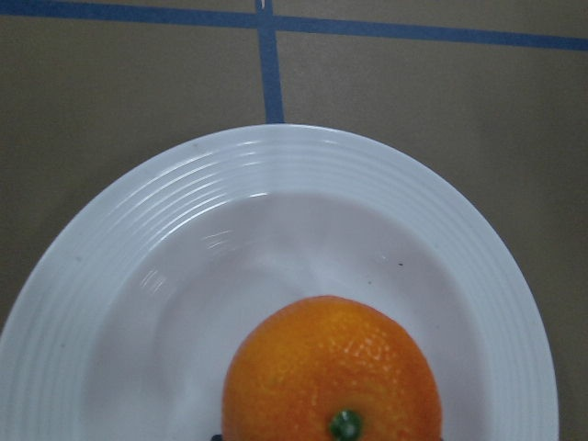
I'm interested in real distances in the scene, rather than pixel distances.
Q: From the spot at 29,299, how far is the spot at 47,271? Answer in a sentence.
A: Measured in 3D, the distance from the spot at 29,299 to the spot at 47,271 is 1.1 cm.
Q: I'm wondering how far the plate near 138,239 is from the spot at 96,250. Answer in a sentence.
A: In the real scene, the spot at 96,250 and the plate near 138,239 are separated by 1.5 cm, point to point.
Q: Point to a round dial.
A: I can't answer that: there isn't a round dial in the photo.
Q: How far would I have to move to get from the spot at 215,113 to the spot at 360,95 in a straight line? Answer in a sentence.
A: The spot at 360,95 lies at a distance from the spot at 215,113 of about 8.4 cm.
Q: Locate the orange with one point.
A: 330,377
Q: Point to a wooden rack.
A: I can't find the wooden rack in this picture.
